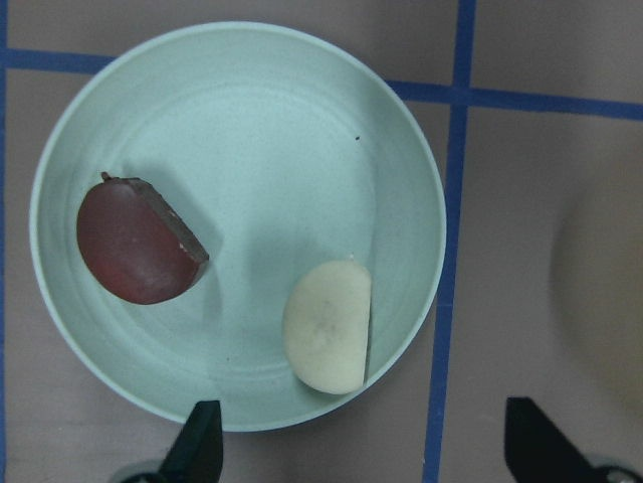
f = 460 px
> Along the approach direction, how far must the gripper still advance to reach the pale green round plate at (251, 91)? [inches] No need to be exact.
4
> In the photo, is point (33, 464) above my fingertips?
no
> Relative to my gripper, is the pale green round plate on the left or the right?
left
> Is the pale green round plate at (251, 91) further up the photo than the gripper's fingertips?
yes
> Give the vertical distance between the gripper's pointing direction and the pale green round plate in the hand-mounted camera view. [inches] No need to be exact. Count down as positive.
-5
